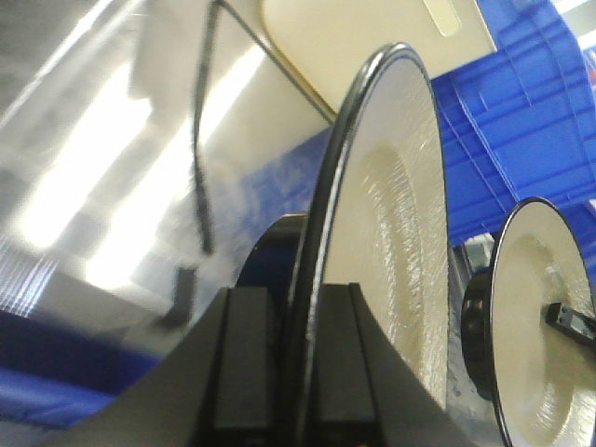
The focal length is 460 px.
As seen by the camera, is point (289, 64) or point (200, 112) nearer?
point (200, 112)

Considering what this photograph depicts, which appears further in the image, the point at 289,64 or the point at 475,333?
the point at 289,64

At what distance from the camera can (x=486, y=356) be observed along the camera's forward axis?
1.086 ft

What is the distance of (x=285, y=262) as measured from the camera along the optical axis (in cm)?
13.1

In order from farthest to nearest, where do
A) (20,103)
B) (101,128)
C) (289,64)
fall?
(289,64) > (101,128) > (20,103)

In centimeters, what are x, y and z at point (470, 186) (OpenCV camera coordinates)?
(34.7, -2.8, 86.6)

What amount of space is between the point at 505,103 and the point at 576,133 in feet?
0.473

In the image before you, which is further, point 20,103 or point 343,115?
point 20,103

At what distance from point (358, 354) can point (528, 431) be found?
342 mm

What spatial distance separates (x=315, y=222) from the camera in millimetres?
98

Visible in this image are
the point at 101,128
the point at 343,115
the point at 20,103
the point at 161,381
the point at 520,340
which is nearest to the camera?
the point at 161,381

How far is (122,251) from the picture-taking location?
0.290 m

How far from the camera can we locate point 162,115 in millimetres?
374

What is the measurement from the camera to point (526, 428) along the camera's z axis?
34.6 cm

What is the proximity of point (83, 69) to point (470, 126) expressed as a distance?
608 mm

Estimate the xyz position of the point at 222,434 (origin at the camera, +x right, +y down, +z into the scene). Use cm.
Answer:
(-1.0, 3.5, 7.0)

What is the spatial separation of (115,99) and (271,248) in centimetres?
24.7

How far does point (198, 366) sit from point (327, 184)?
0.151 feet

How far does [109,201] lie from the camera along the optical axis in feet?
0.977

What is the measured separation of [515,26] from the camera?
69.2 cm

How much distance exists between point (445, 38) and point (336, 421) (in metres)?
0.632

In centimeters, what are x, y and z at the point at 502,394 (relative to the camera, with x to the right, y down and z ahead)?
(15.8, 14.1, 33.6)

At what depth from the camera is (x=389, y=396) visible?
0.246 ft
